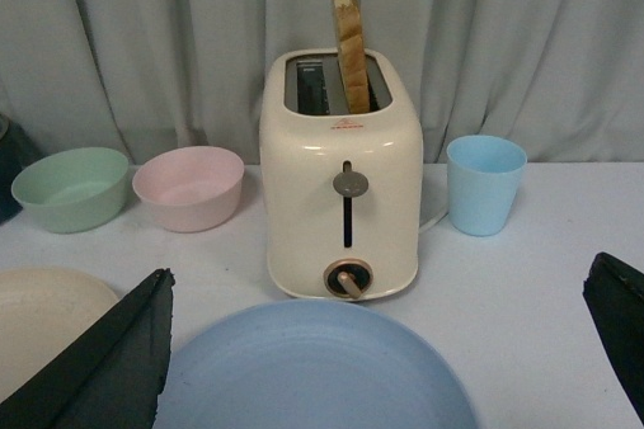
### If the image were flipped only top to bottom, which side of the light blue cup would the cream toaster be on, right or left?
Left.

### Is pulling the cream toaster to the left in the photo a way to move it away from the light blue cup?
Yes.

